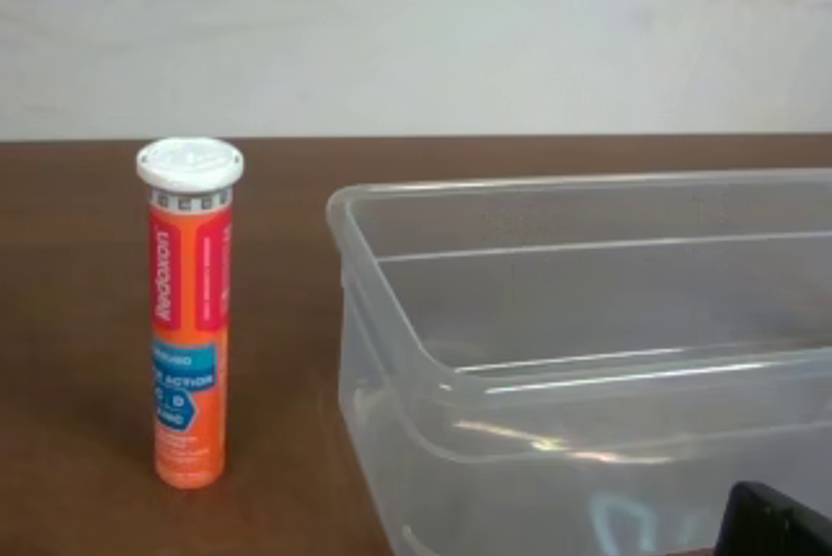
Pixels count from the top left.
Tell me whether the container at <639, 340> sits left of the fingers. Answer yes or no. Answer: no
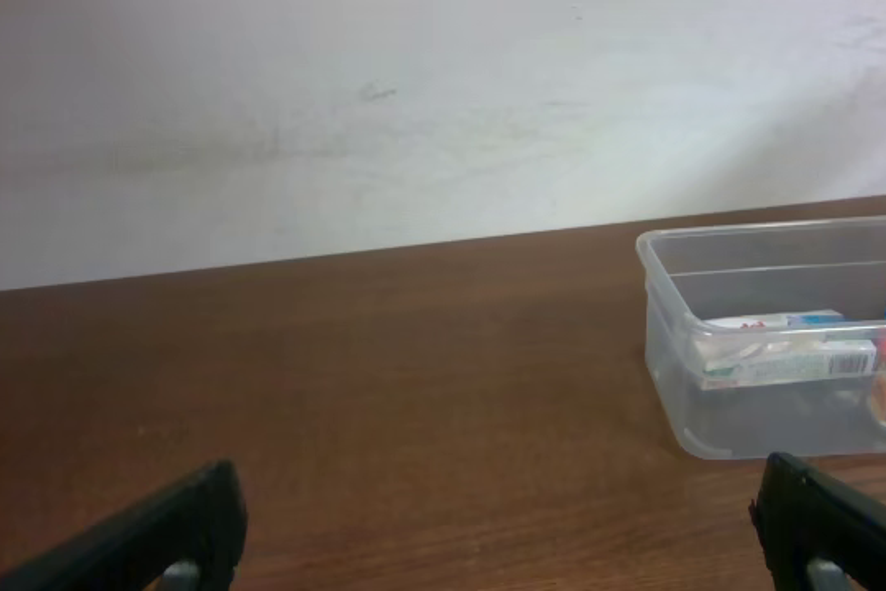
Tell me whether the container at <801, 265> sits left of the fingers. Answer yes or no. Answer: no
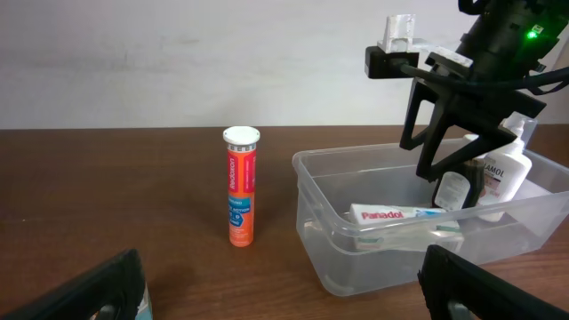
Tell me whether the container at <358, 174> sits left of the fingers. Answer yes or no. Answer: no
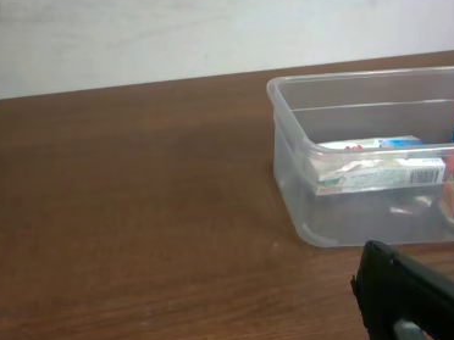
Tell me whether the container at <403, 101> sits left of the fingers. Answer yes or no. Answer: no
